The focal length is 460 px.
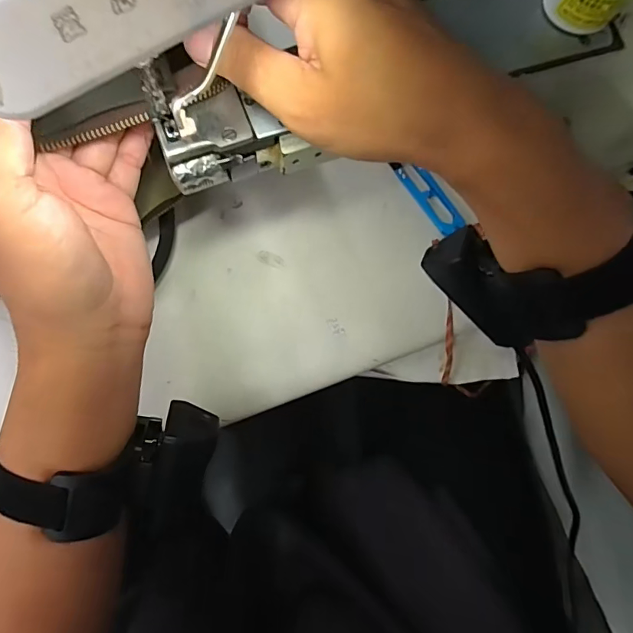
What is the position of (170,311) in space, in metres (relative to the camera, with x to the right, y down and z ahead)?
(-0.107, -0.004, 0.329)

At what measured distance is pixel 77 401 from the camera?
0.655 feet

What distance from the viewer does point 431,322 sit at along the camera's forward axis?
1.108 feet

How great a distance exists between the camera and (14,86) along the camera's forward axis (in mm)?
98

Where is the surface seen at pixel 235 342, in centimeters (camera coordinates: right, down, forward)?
(-6.0, 1.8, 33.6)

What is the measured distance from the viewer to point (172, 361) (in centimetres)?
32.5

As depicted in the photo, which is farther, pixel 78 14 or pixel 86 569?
pixel 86 569

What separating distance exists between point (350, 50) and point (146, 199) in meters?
0.182

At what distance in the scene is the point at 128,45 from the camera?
0.333 feet

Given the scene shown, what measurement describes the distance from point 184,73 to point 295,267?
0.545 feet

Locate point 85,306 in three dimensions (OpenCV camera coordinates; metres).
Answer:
(-0.098, -0.005, 0.189)

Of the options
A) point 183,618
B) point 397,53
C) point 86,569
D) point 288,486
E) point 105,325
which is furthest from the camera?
point 288,486

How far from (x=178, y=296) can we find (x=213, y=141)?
0.149 meters

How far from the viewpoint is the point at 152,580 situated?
430mm

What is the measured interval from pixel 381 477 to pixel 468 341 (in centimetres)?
19.7

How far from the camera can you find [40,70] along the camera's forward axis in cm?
9.7

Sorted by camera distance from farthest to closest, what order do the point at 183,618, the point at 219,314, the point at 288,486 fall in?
1. the point at 288,486
2. the point at 183,618
3. the point at 219,314

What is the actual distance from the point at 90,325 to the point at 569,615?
48.9cm

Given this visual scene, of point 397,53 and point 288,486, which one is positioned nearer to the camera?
point 397,53

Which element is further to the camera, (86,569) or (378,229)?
(378,229)

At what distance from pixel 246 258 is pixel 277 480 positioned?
0.682m

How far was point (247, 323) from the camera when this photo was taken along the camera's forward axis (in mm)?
338

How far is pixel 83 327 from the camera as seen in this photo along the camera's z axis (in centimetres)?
19.0
